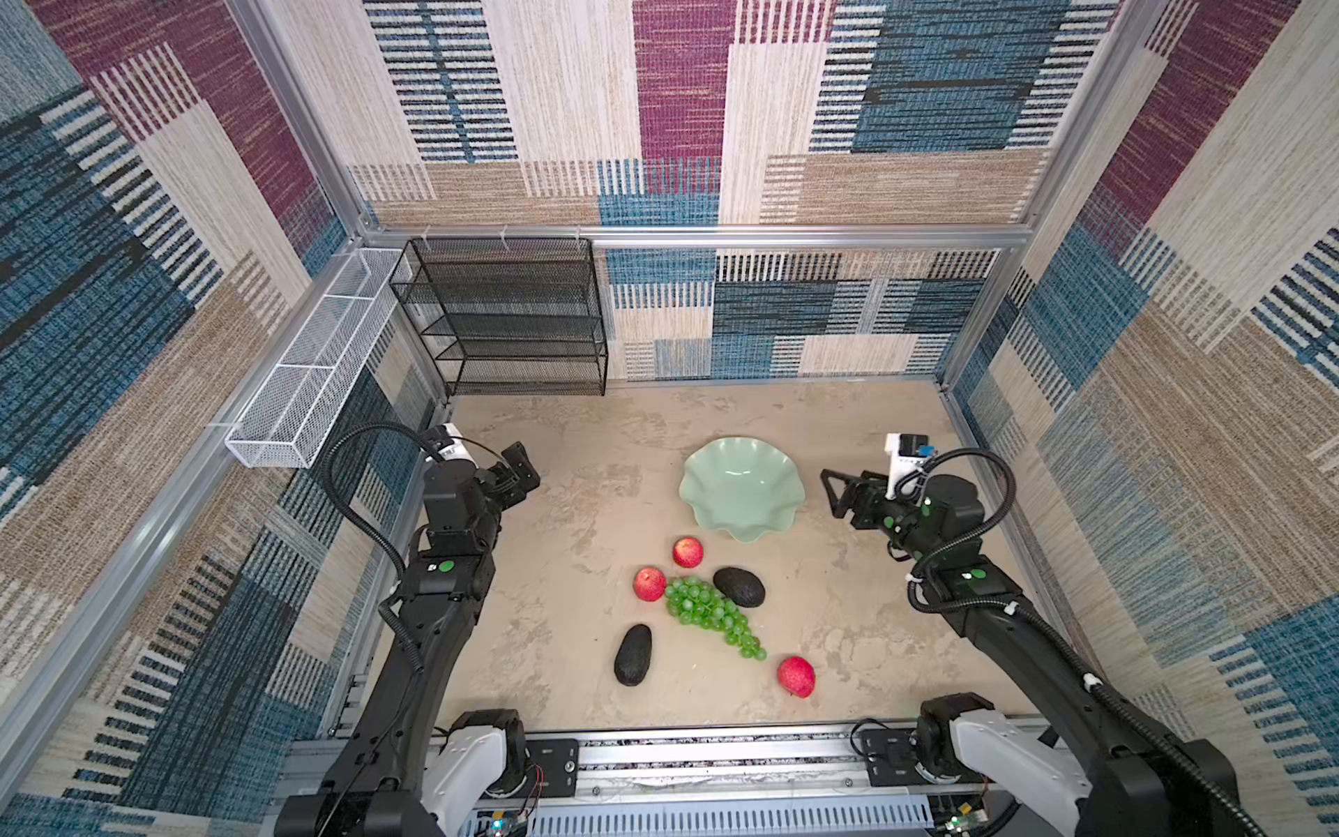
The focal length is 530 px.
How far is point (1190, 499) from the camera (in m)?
0.68
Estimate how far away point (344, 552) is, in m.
0.90
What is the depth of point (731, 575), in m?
0.89
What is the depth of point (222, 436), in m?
0.64
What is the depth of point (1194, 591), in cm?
68.1
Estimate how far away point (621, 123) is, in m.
0.82
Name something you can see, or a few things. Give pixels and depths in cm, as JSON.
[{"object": "black wire mesh shelf", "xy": [488, 315], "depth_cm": 112.5}, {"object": "white wire mesh basket", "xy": [284, 425], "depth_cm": 71.4}]
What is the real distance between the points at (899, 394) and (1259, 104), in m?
0.70
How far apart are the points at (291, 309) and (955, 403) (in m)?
1.32
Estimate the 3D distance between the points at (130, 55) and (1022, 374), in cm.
135.0
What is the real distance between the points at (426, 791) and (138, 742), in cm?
33.1
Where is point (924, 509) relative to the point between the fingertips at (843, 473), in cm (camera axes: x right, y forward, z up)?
4.0, -18.2, -3.1
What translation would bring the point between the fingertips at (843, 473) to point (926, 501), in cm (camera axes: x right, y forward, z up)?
4.0, -18.8, -2.0
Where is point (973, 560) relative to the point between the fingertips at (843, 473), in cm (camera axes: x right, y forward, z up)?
10.0, -18.1, -9.2
